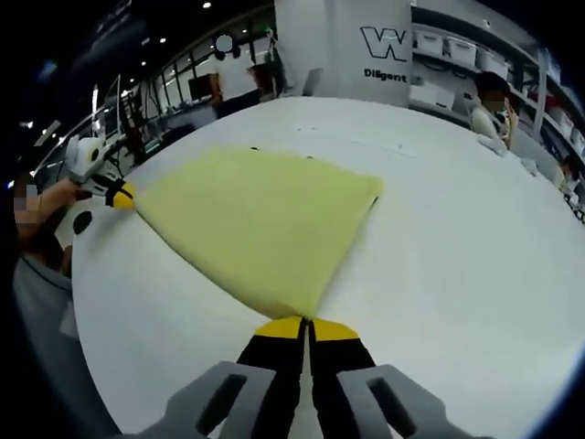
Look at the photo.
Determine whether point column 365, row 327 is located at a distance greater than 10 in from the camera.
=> no
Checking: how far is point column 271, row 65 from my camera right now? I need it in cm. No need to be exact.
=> 173 cm.
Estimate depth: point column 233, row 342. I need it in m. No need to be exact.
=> Point column 233, row 342 sits about 0.12 m away.
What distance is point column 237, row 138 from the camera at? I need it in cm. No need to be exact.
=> Estimated at 42 cm.
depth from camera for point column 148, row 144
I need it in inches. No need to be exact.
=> Approximately 110 in.
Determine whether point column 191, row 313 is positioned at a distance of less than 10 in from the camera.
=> yes
